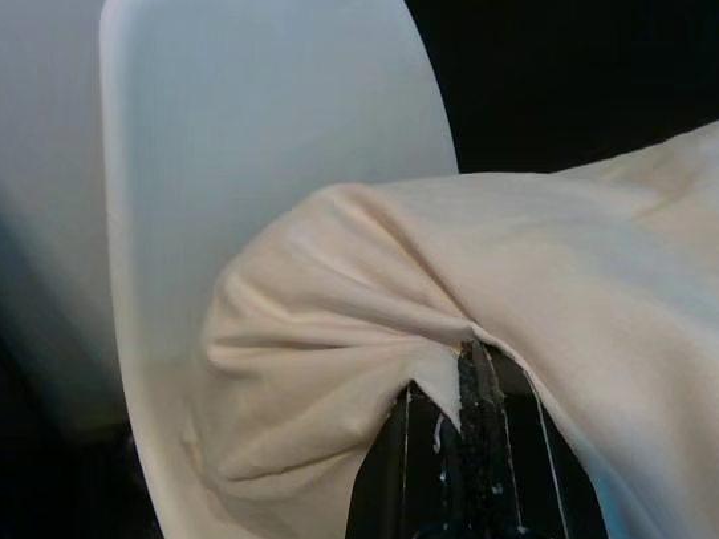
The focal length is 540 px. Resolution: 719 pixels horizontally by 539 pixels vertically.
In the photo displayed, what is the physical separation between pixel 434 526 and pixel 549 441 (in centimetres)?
2.3

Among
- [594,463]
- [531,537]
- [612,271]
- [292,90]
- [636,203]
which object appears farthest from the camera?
[292,90]

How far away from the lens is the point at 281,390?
0.429 feet

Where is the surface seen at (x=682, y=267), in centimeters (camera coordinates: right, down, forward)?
(7.4, 0.0, 11.9)

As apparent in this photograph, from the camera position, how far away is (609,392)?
0.09m

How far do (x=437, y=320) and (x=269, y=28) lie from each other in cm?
37.7

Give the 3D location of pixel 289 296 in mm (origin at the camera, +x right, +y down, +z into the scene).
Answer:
(-19, 7, 145)

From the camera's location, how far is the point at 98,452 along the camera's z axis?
875 mm

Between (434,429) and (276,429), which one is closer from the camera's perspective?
(434,429)

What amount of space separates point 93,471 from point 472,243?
0.93 m

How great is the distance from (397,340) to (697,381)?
58 mm

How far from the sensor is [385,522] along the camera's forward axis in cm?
7.0

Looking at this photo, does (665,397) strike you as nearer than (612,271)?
Yes

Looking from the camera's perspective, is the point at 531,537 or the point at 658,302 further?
the point at 658,302

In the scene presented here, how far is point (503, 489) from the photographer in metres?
0.07

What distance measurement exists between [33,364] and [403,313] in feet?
2.91

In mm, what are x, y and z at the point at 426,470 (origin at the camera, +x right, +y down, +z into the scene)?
(9, 28, 75)

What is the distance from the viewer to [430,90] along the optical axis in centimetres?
50.3

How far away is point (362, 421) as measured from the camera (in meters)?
0.10

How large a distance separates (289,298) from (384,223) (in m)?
0.03

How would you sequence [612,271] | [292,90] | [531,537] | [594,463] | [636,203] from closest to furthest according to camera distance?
[531,537], [594,463], [612,271], [636,203], [292,90]

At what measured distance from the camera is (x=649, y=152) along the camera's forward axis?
0.598ft

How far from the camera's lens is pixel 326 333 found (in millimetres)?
129
